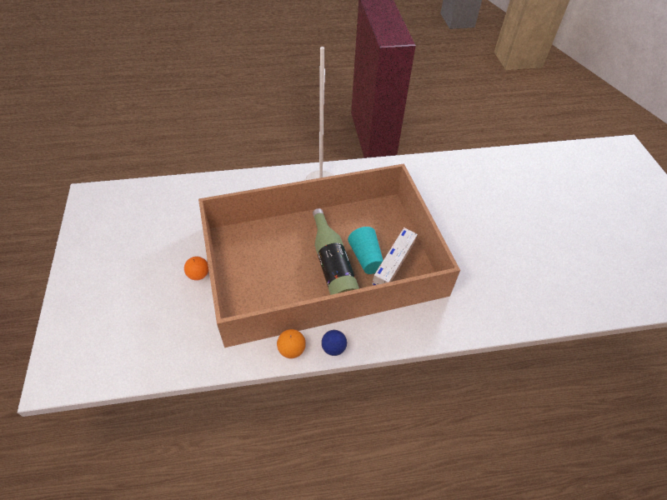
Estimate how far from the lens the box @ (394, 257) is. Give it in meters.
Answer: 1.26 metres, roughly.
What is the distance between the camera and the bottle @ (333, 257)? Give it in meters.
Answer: Close to 1.28 metres.
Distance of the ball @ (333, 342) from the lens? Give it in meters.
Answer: Somewhere near 1.15 metres.
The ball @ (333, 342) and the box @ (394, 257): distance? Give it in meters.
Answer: Approximately 0.28 metres.
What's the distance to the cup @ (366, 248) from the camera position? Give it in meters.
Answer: It's about 1.31 metres away.
